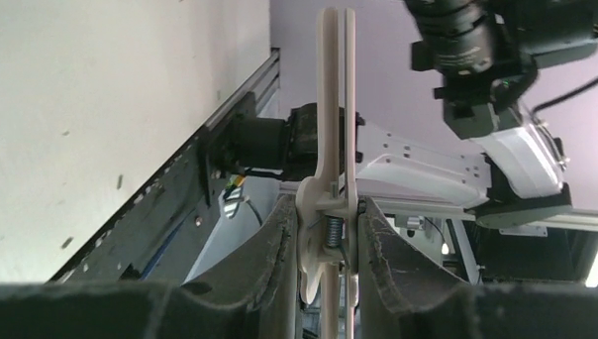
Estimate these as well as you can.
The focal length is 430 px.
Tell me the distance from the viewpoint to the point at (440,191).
Roughly 52.5 cm.
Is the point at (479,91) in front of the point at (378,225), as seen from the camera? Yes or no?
No.
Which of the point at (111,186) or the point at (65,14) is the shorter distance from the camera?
The point at (65,14).
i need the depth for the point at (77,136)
Roughly 25.2 cm.
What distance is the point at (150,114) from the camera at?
Roughly 33.6 cm.
